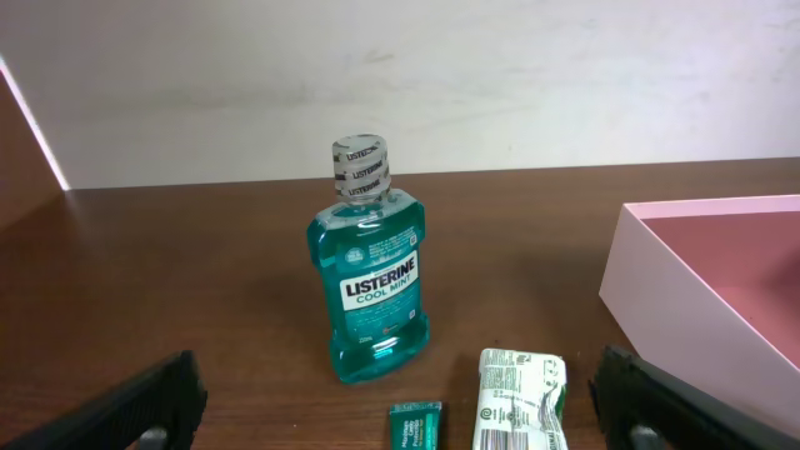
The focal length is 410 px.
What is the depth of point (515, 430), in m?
0.22
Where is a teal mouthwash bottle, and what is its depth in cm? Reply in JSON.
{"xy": [368, 230], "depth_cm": 23.8}
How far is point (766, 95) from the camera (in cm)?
56.1
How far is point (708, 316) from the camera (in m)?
0.23
